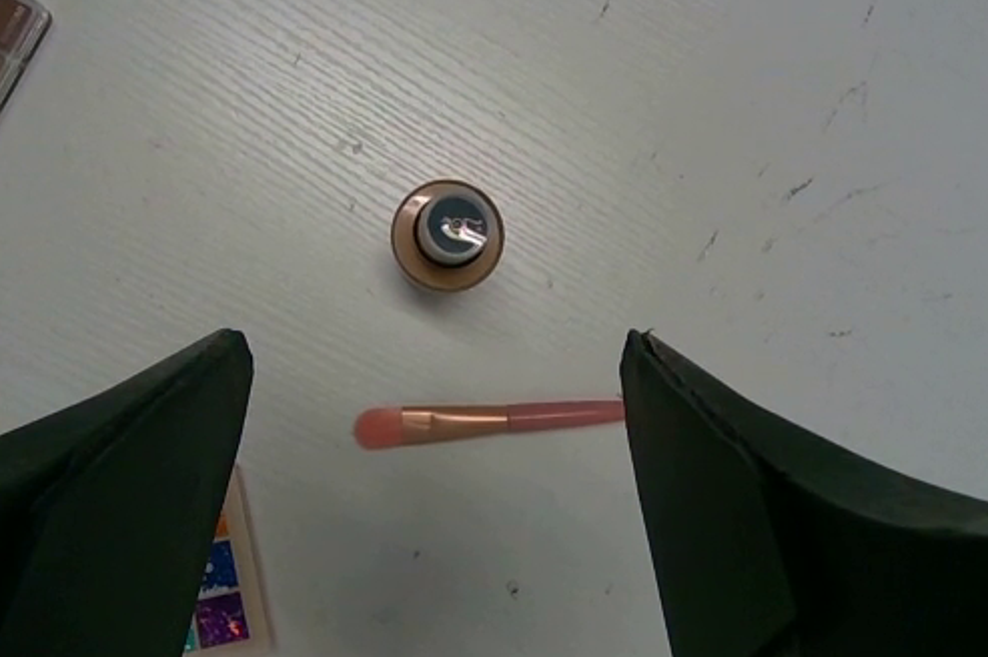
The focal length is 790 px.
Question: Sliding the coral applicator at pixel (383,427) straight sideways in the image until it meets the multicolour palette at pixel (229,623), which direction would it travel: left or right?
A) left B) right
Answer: A)

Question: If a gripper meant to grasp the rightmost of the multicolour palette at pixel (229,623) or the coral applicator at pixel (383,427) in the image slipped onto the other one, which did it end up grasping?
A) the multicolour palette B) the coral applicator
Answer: A)

